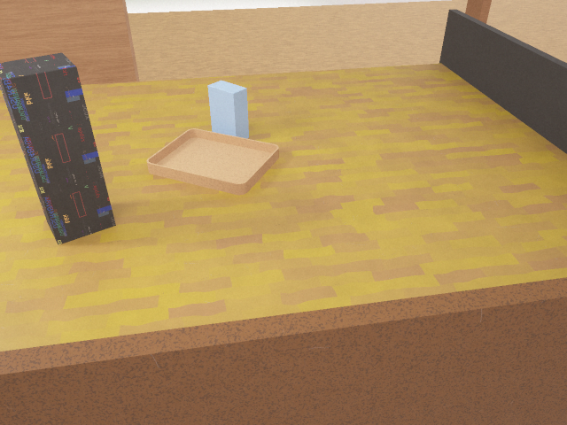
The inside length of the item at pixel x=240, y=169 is 187 mm.
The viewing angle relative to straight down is 55°.
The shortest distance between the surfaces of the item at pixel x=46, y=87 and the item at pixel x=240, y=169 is 111 mm.
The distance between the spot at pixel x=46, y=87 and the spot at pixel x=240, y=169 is 350 mm.
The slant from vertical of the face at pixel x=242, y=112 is 0°.
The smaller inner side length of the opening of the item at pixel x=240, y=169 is 145 mm.
